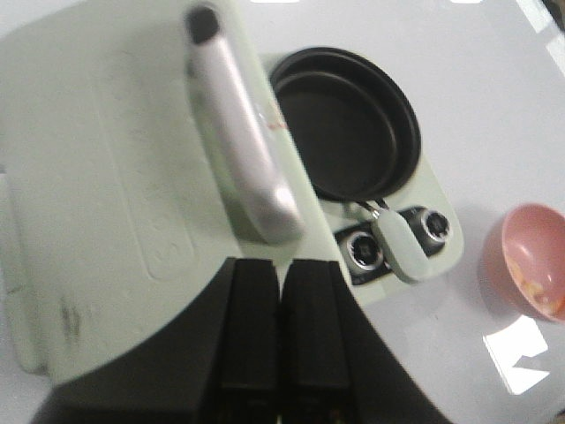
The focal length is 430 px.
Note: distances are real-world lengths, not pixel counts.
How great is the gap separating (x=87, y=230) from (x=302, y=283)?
0.593 ft

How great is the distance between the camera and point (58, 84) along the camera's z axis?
0.268m

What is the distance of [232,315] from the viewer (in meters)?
0.090

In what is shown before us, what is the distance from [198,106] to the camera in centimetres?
25.6

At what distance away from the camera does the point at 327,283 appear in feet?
0.335

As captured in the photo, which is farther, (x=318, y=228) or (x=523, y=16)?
(x=523, y=16)

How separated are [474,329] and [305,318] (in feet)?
1.436

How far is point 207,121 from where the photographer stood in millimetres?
253

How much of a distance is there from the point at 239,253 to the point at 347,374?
16.8cm

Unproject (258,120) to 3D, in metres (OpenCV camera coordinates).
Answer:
(-0.012, -0.036, 0.214)

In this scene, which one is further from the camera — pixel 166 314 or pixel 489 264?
pixel 489 264

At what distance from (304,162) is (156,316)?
8.34 inches

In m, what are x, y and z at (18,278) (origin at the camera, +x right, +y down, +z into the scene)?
(-0.154, 0.050, 0.254)

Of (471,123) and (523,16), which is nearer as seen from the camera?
(471,123)

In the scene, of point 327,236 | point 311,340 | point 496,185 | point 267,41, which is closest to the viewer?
point 311,340

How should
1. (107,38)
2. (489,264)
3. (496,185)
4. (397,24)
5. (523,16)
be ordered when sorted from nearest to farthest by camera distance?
(107,38) → (489,264) → (496,185) → (397,24) → (523,16)

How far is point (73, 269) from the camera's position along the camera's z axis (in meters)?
0.238

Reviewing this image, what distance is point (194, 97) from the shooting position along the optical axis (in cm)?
25.8

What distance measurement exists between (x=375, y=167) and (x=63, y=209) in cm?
27.7

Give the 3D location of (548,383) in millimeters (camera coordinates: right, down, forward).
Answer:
(285, 205, 467)

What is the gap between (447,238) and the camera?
39.4cm

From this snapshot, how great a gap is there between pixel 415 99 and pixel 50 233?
0.476 meters

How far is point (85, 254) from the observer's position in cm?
23.9
